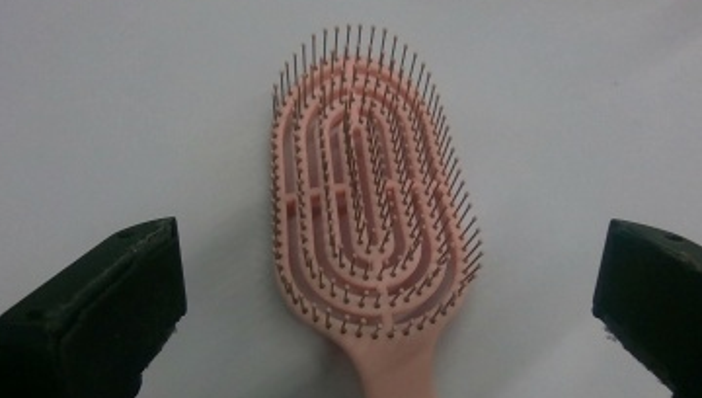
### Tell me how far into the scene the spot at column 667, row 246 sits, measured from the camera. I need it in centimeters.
7.4

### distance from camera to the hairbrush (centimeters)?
16.1

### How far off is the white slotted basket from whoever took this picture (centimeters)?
no white slotted basket in view

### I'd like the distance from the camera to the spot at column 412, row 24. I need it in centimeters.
22.5

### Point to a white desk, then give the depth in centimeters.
column 84, row 98, 19.9 cm

